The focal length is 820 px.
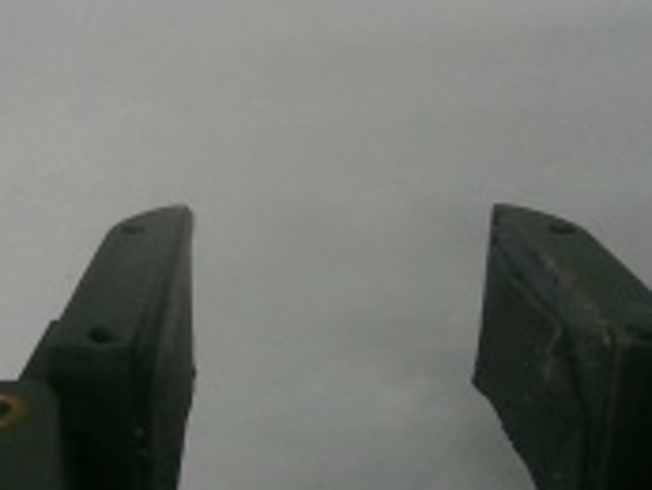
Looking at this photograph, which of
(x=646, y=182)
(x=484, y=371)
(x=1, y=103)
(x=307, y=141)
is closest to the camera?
(x=484, y=371)

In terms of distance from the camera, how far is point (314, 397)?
0.14 meters

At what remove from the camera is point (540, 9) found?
157 mm

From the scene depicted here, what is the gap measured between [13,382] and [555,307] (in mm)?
51

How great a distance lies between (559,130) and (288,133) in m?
0.05

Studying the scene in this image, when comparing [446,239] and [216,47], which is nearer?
[446,239]

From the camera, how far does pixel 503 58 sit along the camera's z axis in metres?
0.15

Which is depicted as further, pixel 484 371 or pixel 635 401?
pixel 484 371

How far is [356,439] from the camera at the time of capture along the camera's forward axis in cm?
13.1

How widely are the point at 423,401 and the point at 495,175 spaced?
42 mm

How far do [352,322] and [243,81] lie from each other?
0.06m

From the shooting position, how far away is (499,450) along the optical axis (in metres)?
0.12

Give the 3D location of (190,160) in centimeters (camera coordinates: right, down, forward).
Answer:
(-2.8, -1.7, 16.5)

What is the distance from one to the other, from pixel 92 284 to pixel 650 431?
53mm

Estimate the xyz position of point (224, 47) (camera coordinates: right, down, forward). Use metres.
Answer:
(-0.022, -0.043, 0.176)

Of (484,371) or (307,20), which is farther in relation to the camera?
(307,20)

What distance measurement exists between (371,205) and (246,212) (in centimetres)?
2.4

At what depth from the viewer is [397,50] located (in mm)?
162

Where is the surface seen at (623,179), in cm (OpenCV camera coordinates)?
(4.8, -1.1, 13.8)

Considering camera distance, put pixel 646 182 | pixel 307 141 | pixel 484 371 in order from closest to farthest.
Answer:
pixel 484 371
pixel 646 182
pixel 307 141

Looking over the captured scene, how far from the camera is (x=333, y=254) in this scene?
0.15 meters

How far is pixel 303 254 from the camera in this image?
148 mm

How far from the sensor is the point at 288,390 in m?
0.14
